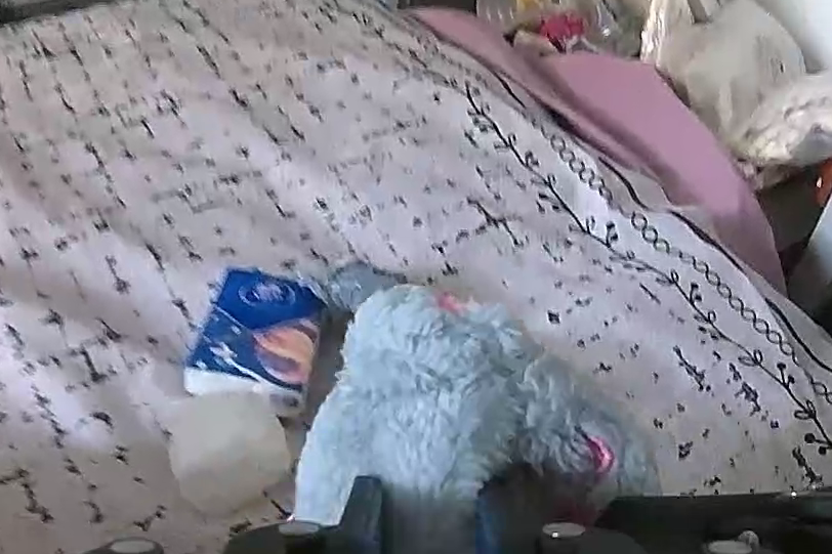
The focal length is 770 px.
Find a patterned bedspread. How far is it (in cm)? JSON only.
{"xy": [34, 205], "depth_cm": 38.0}
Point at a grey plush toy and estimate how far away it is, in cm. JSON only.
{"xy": [444, 389], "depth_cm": 15.5}
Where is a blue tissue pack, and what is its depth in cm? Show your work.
Location: (259, 343)
Edge pixels: (205, 321), (315, 350)
Span in the image = sqrt((315 - 205)^2 + (350 - 321)^2) = 114 px
Physical span ≈ 5.1 cm
Depth = focal length * physical span / span in the image = 770 * 5.1 / 114 = 34.4 cm
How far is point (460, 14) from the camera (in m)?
0.666
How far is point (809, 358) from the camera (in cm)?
43.3
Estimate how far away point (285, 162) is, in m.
0.454
